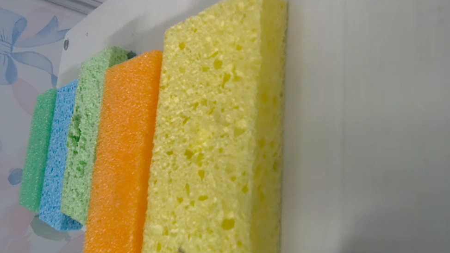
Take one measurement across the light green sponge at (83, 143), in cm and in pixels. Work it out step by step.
True span ≈ 12.1 cm
Edge pixels: (65, 214), (108, 48)
Apparent span = √((108 - 65)² + (214 - 48)²) = 171 px
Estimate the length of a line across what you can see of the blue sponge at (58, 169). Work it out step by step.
True span ≈ 13.1 cm
Edge pixels: (57, 92), (60, 230)
Apparent span = √((60 - 57)² + (230 - 92)²) = 138 px
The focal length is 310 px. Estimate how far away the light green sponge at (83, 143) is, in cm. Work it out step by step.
Distance = focal length · true span / apparent span = 310 · 12.1 / 171 = 21.9 cm
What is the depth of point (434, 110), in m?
0.087
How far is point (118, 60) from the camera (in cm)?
22.3
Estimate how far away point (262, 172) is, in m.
0.113
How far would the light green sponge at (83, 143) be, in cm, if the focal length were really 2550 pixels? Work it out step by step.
Distance = focal length · true span / apparent span = 2550 · 12.1 / 171 = 180.4 cm
